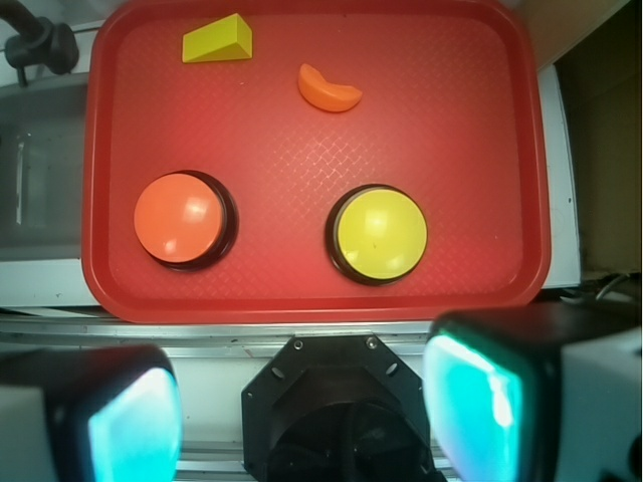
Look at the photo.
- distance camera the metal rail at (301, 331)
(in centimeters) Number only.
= 27.6
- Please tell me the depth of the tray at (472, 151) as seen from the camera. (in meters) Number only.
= 0.299
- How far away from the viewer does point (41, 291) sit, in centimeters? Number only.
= 28.9
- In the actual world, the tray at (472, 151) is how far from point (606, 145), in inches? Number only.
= 4.9
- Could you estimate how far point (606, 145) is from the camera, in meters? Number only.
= 0.277
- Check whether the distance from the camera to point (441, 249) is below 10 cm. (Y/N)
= N
